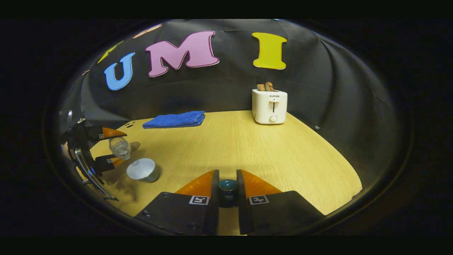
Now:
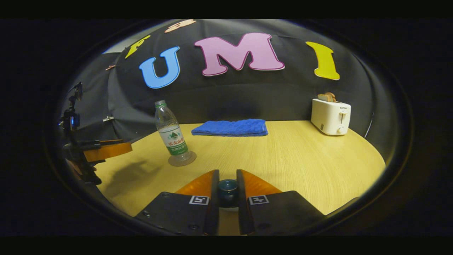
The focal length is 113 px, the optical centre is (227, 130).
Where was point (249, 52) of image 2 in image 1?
[187, 52]
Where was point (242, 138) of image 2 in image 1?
[179, 129]
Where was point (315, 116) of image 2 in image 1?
[253, 106]
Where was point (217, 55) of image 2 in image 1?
[160, 58]
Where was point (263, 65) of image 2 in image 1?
[199, 62]
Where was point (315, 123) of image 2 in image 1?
[253, 112]
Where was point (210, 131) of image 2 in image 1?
[155, 124]
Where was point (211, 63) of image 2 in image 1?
[155, 65]
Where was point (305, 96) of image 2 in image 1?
[245, 87]
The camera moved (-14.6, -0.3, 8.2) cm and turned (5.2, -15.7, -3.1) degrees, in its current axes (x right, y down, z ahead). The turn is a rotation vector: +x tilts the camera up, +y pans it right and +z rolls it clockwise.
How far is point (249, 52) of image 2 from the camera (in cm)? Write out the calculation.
Same point in image 1: (187, 52)
Lens distortion: too large to triangulate
Estimated depth: about 38.2 cm
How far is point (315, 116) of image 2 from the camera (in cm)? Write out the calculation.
Same point in image 1: (253, 106)
Lens distortion: too large to triangulate
Estimated depth: about 44.1 cm
